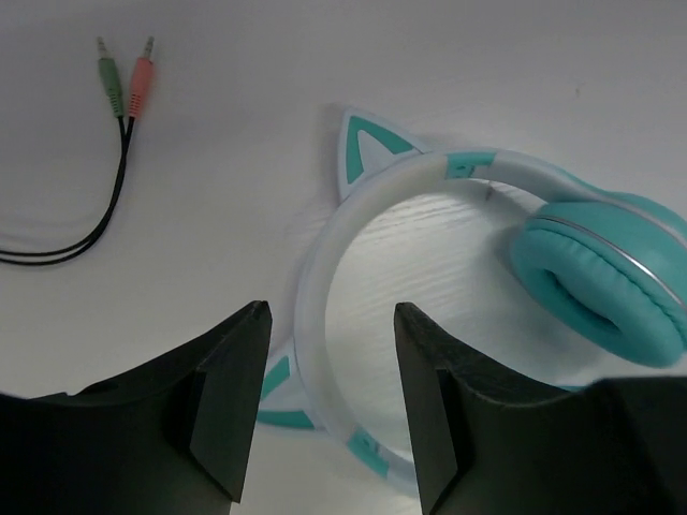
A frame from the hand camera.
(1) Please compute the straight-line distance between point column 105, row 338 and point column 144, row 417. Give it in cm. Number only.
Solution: 19.5
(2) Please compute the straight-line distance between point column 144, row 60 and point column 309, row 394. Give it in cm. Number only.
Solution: 20.2
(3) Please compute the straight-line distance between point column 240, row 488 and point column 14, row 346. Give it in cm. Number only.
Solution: 18.7
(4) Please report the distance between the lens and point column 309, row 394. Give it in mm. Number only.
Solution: 205
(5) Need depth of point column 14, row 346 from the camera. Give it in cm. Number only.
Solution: 22.4
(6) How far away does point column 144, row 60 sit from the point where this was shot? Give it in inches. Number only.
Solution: 9.1
